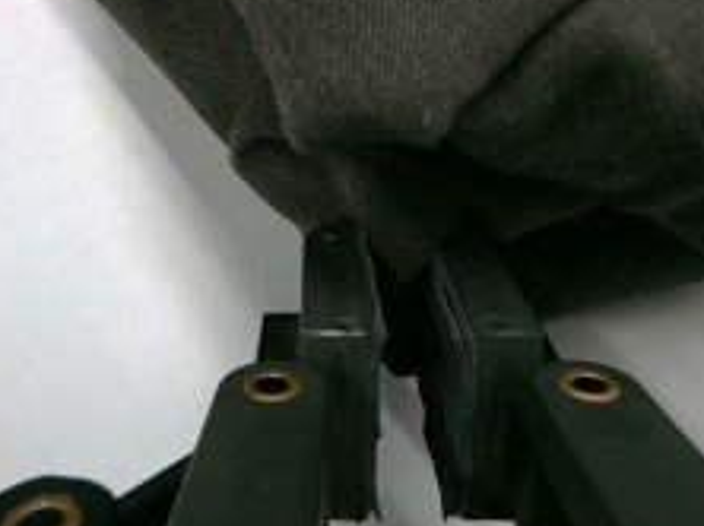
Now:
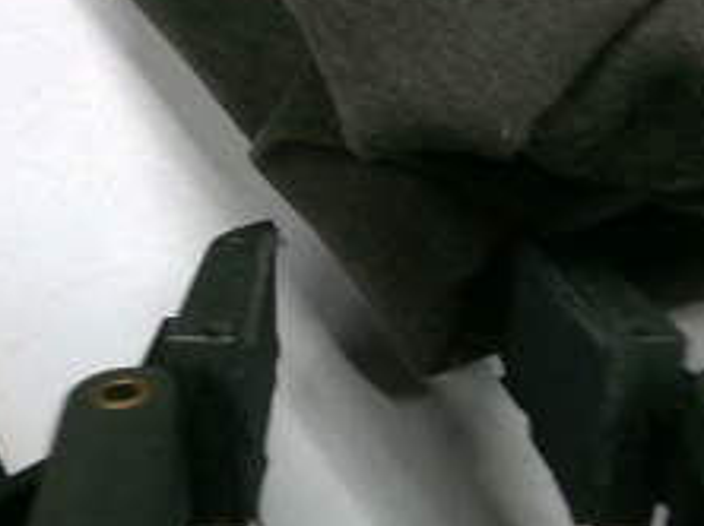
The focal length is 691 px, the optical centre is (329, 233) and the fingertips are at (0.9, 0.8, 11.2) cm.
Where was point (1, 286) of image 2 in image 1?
out of view
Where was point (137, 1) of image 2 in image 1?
[119, 20]
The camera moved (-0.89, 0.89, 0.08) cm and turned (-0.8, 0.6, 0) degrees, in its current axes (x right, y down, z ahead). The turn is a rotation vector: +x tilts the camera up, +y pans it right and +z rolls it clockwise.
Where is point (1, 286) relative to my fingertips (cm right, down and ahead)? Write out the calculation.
Same point in image 1: out of view, so can't triangulate
Depth by eye ≈ 12.8 cm
Right of the camera = (x − centre x) × depth ÷ focal length = (1 − 329) × 12.8 ÷ 691 = -6.1 cm
Down from the camera = (y − centre y) × depth ÷ focal length = (286 − 233) × 12.8 ÷ 691 = 1.0 cm
From the fingertips = (right, down, depth) − fingertips = (-6.1, 1.0, 12.8) − (0.9, 0.8, 11.2) = (-7.0, 0.2, 1.6) cm
Would the fingertips close on that exact spot? no
